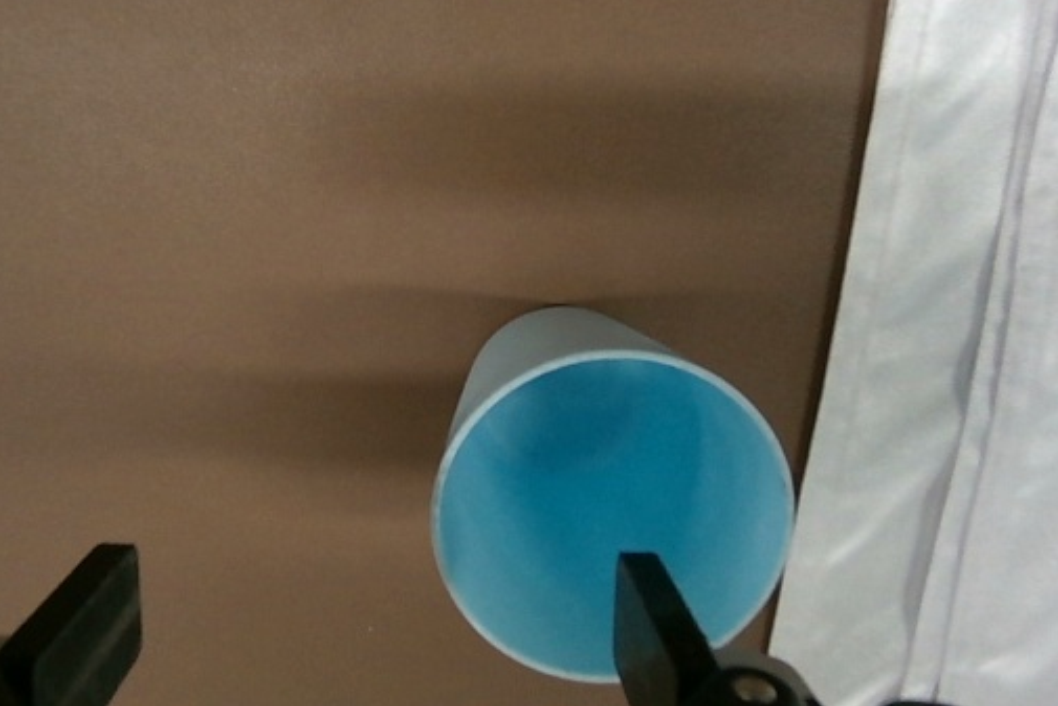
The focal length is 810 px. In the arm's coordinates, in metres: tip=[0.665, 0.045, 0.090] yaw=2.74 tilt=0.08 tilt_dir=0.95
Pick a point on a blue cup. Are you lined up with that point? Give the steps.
Blue cup: at (598, 445)
Spot straight below the gripper: (402, 431)
Offset right in the image ≈ 0.061 m
Offset up in the image ≈ -0.006 m
Image right, in the arm's axes = (cos(yaw), sin(yaw)) = (cos(2.74), sin(2.74)) = (-0.920, 0.391)
Image up, in the arm's axes = (-sin(yaw), cos(yaw)) = (-0.391, -0.920)
Move = offset right · image right + offset up · image up = 0.061 · (-0.920, 0.391) + (-0.006) · (-0.391, -0.920) = (-0.054, 0.029) m
New position = tip + move = (0.665, 0.045) + (-0.054, 0.029) = (0.611, 0.074) m
Length of the move = √((-0.054)² + 0.029²) = 0.061 m
Lined up (within 0.02 m)? 0.061 ≥ 0.02, so no
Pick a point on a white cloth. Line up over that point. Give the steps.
White cloth: at (941, 554)
Spot straight below the gripper: (402, 431)
Offset right in the image ≈ 0.172 m
Offset up in the image ≈ -0.043 m
Image right, in the arm's axes = (cos(yaw), sin(yaw)) = (cos(2.74), sin(2.74)) = (-0.920, 0.391)
Image up, in the arm's axes = (-sin(yaw), cos(yaw)) = (-0.391, -0.920)
Move = offset right · image right + offset up · image up = 0.172 · (-0.920, 0.391) + (-0.043) · (-0.391, -0.920) = (-0.141, 0.107) m
New position = tip + move = (0.665, 0.045) + (-0.141, 0.107) = (0.524, 0.152) m
Length of the move = √((-0.141)² + 0.107²) = 0.177 m
Lined up before moving (within 0.02 m)? 0.177 ≥ 0.02, so no
